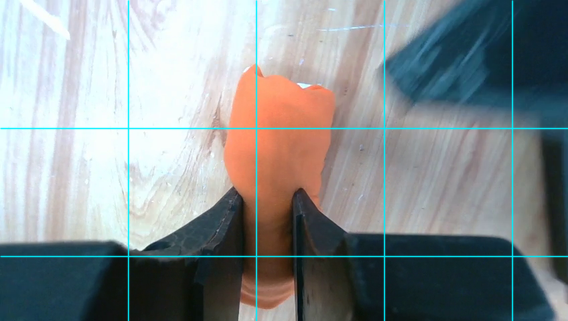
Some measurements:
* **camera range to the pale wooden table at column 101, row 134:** 5.9 inches
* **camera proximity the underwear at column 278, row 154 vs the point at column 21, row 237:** the underwear at column 278, row 154
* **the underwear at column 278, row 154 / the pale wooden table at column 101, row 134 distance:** 3.9 inches
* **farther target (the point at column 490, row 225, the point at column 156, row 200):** the point at column 490, row 225
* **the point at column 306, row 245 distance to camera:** 3.1 inches
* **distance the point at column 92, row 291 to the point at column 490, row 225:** 9.7 inches
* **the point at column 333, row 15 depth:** 5.9 inches
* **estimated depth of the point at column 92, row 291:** 1.3 inches
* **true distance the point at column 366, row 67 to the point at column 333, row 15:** 1.3 inches
